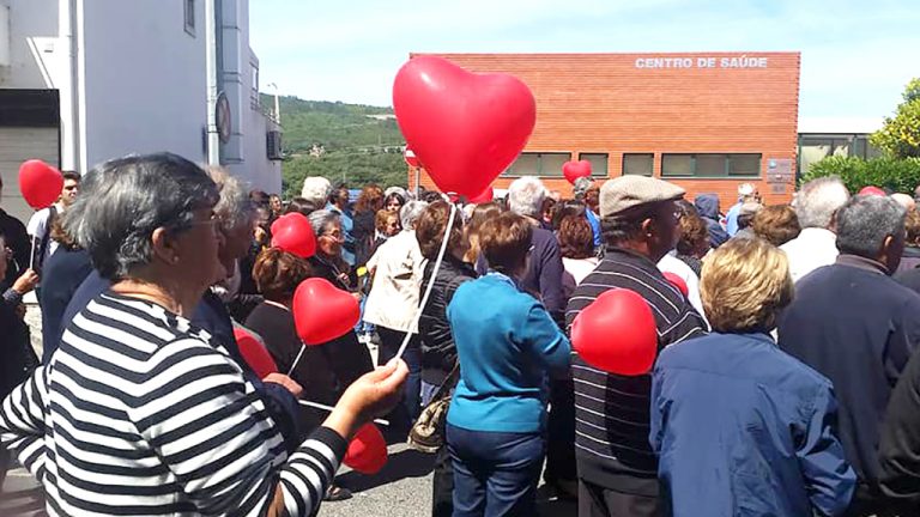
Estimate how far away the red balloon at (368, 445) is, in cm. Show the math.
Edge pixels: (367, 423), (367, 474)
Actual size: about 16.7 cm
Size in pixels = 474 - 423 = 51 px
Focal length: about 840 px
Depth = focal length * actual size / size in pixels = 840 * 16.7 / 51 = 275.1 cm
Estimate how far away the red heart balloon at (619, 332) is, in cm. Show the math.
Edge pixels: (569, 333), (658, 333)
Actual size: about 30.2 cm
Size in pixels = 658 - 569 = 89 px
Depth = focal length * actual size / size in pixels = 840 * 30.2 / 89 = 285.0 cm
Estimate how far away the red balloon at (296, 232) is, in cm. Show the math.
Edge pixels: (296, 212), (296, 256)
Actual size: about 26.5 cm
Size in pixels = 256 - 212 = 44 px
Depth = focal length * actual size / size in pixels = 840 * 26.5 / 44 = 505.9 cm
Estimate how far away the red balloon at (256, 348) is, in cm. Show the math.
Edge pixels: (235, 325), (268, 376)
Actual size: about 19.6 cm
Size in pixels = sqrt((268 - 235)^2 + (376 - 325)^2) = 61 px
Depth = focal length * actual size / size in pixels = 840 * 19.6 / 61 = 269.9 cm
